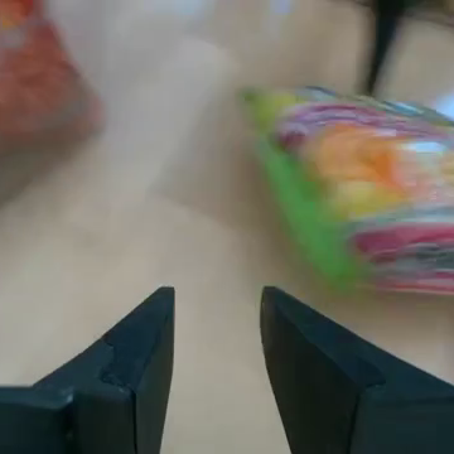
- Is the packet at (453,245) to the gripper's left or to its right?
= right
- What is the up/down distance the TCP must travel in the tool frame to align with the packet at (453,245), in cm? Just the number. Positive means down.
= -0.8
- How much further along its pointing direction must the tool tip go to reach the level of the packet at (453,245), in cm? Just the number.
= 2.1
